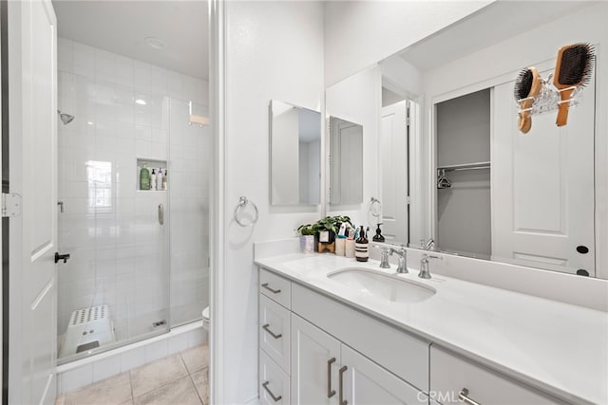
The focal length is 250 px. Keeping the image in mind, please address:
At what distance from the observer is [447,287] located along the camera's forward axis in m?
0.94

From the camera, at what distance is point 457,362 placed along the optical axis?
57cm

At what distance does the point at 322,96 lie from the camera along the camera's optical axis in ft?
5.71

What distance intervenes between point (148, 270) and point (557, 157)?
289 cm

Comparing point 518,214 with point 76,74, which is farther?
point 76,74

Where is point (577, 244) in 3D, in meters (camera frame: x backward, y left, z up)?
(-0.83, -0.90, -0.14)

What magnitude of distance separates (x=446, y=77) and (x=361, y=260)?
0.97m

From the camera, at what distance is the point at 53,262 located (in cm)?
138

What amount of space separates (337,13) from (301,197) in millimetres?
1229

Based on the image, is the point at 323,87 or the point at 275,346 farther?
the point at 323,87

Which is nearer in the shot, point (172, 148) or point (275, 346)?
point (275, 346)

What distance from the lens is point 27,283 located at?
38.3 inches

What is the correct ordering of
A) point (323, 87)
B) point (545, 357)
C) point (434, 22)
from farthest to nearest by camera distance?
1. point (323, 87)
2. point (434, 22)
3. point (545, 357)

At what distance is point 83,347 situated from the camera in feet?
5.91

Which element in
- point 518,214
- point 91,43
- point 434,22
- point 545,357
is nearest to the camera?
point 545,357

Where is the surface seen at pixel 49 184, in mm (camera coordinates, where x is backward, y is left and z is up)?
(-1294, 1316, 94)

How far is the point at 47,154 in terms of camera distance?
1.24 meters

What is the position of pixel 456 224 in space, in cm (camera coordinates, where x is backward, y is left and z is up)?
(-111, -68, -10)

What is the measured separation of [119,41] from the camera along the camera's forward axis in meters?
2.02

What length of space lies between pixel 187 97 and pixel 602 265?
10.1 feet

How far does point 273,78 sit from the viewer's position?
4.84 ft

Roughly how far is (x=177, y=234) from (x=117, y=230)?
0.50m

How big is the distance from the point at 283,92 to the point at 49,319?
177cm
